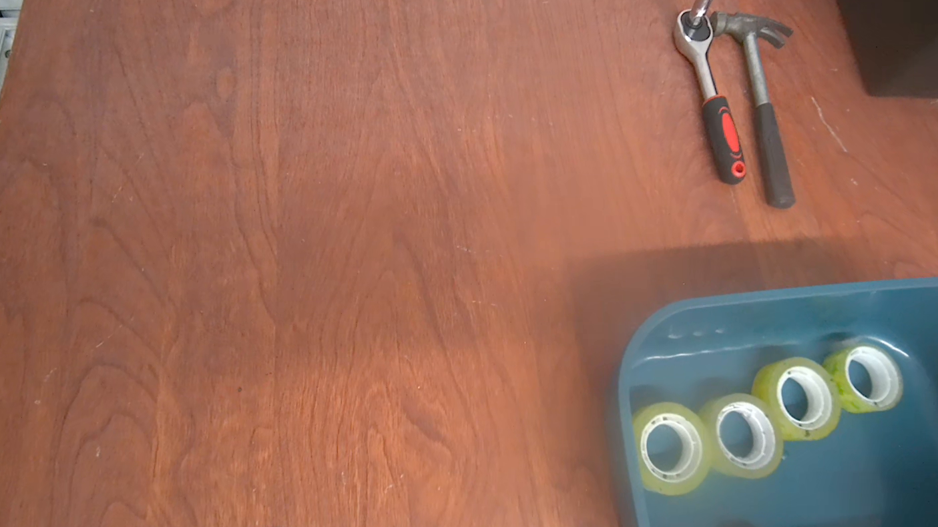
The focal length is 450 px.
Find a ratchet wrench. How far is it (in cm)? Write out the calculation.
Pixel: (694, 33)
Endpoints: (693, 6), (723, 181)
Apparent span = √((723 − 693)² + (181 − 6)²) = 178 px
True span ≈ 14.3 cm
Distance from the camera = focal length × true span ÷ apparent span = 450 × 14.3 ÷ 178 = 36.2 cm
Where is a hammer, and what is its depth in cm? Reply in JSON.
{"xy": [748, 28], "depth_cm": 37.6}
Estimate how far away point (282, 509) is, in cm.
25.5
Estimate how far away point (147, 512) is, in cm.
24.9
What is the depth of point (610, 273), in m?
0.313
